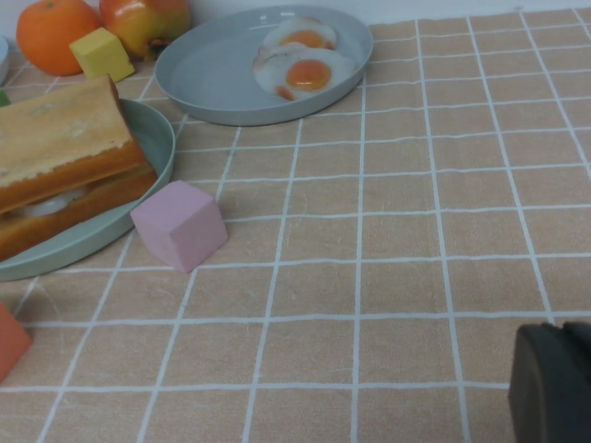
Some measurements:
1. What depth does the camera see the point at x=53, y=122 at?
approximately 38.8 centimetres
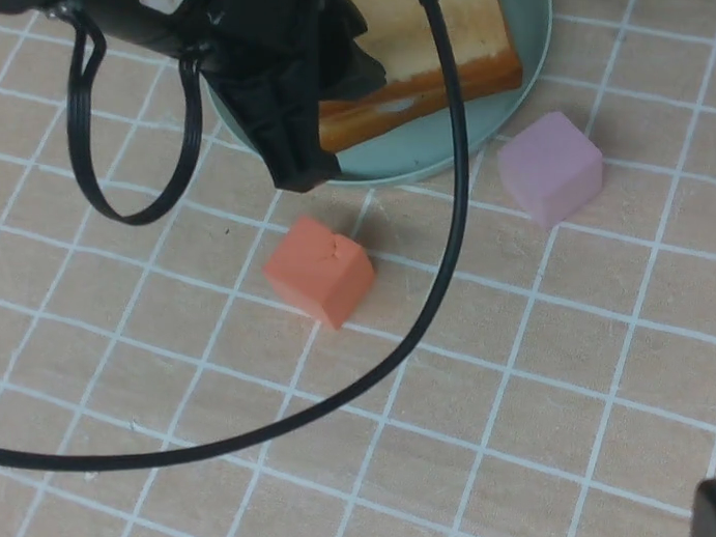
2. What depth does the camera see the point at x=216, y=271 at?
approximately 49.5 centimetres
